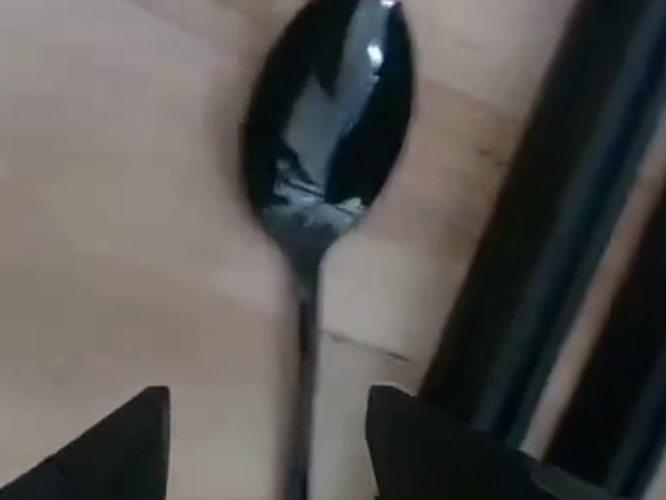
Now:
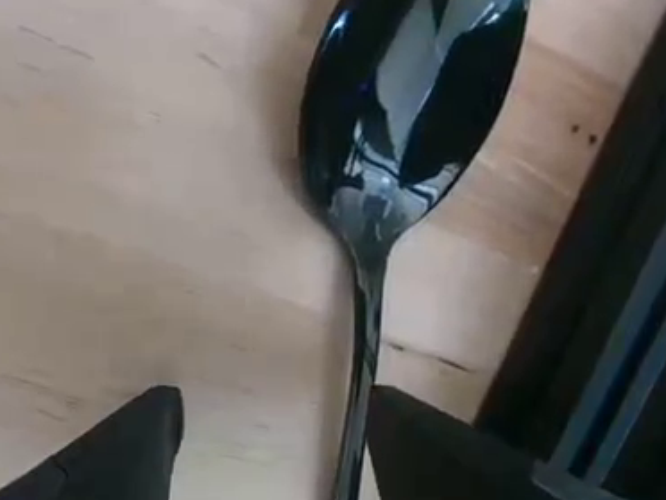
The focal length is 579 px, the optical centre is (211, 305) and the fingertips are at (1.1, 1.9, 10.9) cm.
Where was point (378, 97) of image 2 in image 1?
[289, 143]
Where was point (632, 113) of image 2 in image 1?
[531, 140]
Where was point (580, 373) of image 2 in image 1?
[497, 357]
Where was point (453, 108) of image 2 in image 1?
[366, 142]
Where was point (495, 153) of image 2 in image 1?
[414, 173]
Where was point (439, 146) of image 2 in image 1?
[352, 173]
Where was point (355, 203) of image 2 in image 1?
[286, 218]
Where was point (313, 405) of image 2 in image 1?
[270, 393]
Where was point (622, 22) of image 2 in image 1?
[515, 70]
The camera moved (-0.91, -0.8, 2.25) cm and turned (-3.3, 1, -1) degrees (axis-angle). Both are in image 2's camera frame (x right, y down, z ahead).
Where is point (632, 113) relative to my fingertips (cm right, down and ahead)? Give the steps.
In image 1: (531, 140)
Lens distortion: small
Without the rotation = (531, 140) rotated by (3.3, -1, 1) degrees = (527, 111)
Shift in x = 527 − 632 = -105 px
Pixels from centre = 527 − 211 = 316 px
Depth = (focal length × move right − pixels from centre × move ahead) / shift = (579 × (-0.91) − 316 × 2.25) / (-105) = (-526.89 − 711) / (-105) = -1237.89 / (-105) = 11.8 cm
Right of the camera = (x − centre x) × depth / focal length = (632 − 211) × 11.8 / 579 = 8.6 cm
Down from the camera = (y − centre y) × depth / focal length = (113 − 305) × 11.8 / 579 = -3.9 cm
From the fingertips = (right, down, depth) − fingertips = (8.6, -3.9, 11.8) − (1.1, 1.9, 10.9) = (7.5, -5.8, 0.9) cm
Would closing now pinch that exact spot? no
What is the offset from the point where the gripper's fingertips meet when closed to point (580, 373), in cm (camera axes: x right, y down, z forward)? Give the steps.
In image 1: (497, 357)
Lens distortion: small
Without the rotation = (497, 357) rotated by (3.3, -1, 1) degrees = (483, 328)
Shift in x = 483 − 580 = -97 px
Pixels from centre = 483 − 211 = 272 px
Depth = (focal length × move right − pixels from centre × move ahead) / shift = (579 × (-0.91) − 272 × 2.25) / (-97) = (-526.89 − 612) / (-97) = -1138.89 / (-97) = 11.7 cm
Right of the camera = (x − centre x) × depth / focal length = (580 − 211) × 11.7 / 579 = 7.5 cm
Down from the camera = (y − centre y) × depth / focal length = (373 − 305) × 11.7 / 579 = 1.4 cm
From the fingertips = (right, down, depth) − fingertips = (7.5, 1.4, 11.7) − (1.1, 1.9, 10.9) = (6.4, -0.5, 0.8) cm
Would closing now pinch that exact spot? no
